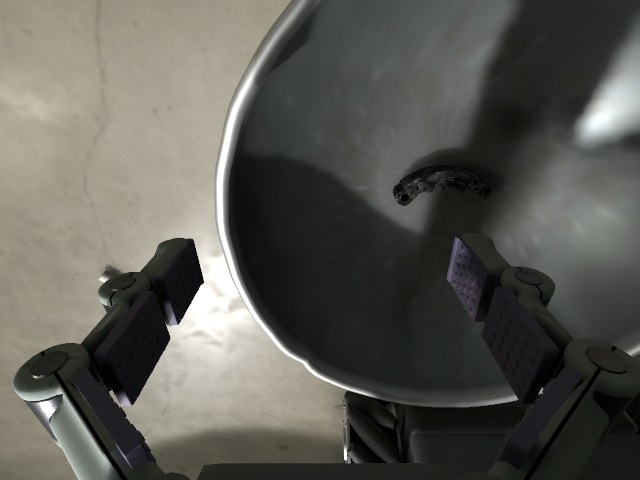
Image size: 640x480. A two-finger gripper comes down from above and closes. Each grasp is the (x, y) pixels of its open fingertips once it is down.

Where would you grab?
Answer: [[437, 195], [441, 153]]

